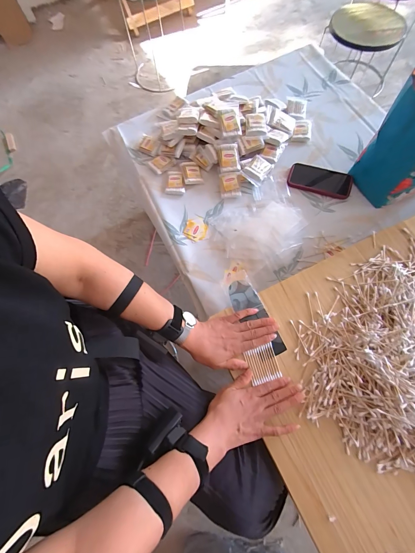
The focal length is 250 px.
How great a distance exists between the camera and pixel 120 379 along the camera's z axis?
387 millimetres

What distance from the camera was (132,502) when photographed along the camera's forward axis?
0.304 m

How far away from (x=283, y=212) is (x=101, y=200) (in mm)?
1043

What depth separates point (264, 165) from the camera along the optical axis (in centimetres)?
72.7

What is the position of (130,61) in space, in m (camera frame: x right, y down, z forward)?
(-0.525, -1.458, 1.725)

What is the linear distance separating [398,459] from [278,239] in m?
0.487

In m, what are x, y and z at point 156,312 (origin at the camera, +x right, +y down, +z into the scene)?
(-0.086, 0.060, 0.429)

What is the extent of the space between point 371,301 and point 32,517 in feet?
2.033

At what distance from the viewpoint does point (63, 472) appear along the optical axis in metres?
0.273

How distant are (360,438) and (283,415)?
5.38 inches

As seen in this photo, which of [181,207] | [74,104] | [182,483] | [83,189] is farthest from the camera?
[74,104]

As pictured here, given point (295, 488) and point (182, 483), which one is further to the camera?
point (295, 488)

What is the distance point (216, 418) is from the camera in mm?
432

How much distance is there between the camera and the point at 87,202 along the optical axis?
1.362 m

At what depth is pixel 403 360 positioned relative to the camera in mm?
457

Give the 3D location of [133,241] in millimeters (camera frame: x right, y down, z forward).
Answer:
(-372, -177, 1282)

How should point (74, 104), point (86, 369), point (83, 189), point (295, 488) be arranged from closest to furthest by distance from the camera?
1. point (86, 369)
2. point (295, 488)
3. point (83, 189)
4. point (74, 104)

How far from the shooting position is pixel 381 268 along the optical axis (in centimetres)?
57.0

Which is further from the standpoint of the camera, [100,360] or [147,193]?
[147,193]

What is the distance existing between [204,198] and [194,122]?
0.206 m

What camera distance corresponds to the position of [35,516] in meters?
0.221

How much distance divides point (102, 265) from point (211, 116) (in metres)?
0.587

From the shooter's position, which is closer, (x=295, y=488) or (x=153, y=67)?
(x=295, y=488)
